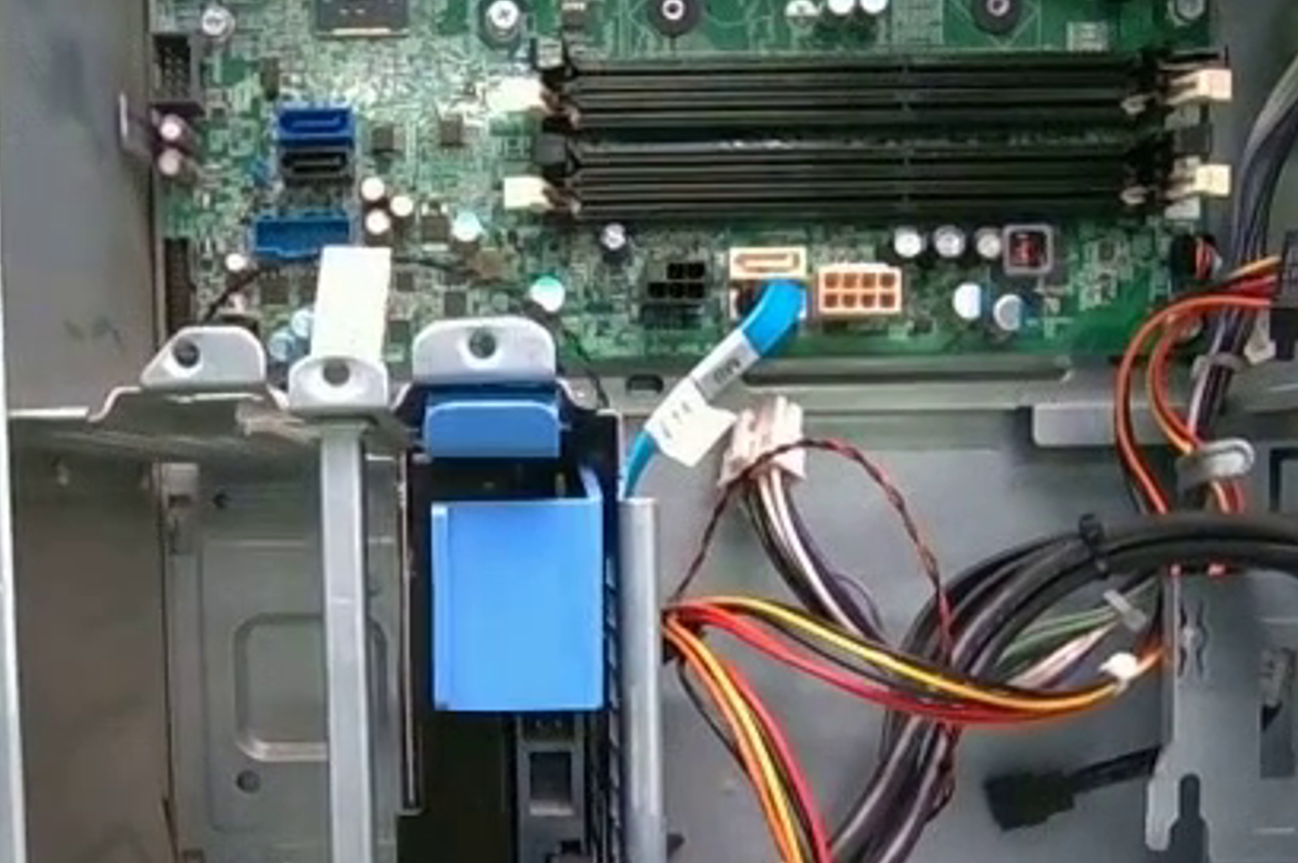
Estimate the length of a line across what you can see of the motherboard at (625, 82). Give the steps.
Physical span ≈ 23.5 cm
Edge pixels: (157, 82), (1220, 82)
Span in the image = 1220 - 157 = 1063 px
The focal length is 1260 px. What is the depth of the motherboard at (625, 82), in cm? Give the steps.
Depth = focal length · physical span / span in the image = 1260 · 23.5 / 1063 = 27.9 cm
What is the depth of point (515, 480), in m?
0.156
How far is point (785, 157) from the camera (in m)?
0.284
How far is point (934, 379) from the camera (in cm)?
30.2
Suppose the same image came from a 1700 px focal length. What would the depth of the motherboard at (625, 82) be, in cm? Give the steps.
Depth = focal length · physical span / span in the image = 1700 · 23.5 / 1063 = 37.6 cm
